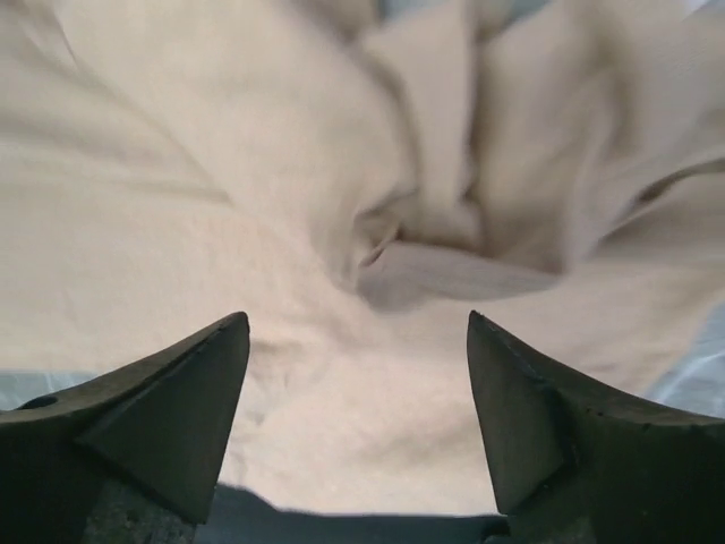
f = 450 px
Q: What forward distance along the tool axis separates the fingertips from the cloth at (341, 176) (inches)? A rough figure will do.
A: 3in
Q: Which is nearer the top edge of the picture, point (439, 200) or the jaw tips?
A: point (439, 200)
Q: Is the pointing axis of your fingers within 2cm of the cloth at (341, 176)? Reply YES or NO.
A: YES
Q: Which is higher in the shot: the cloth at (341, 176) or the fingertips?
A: the cloth at (341, 176)
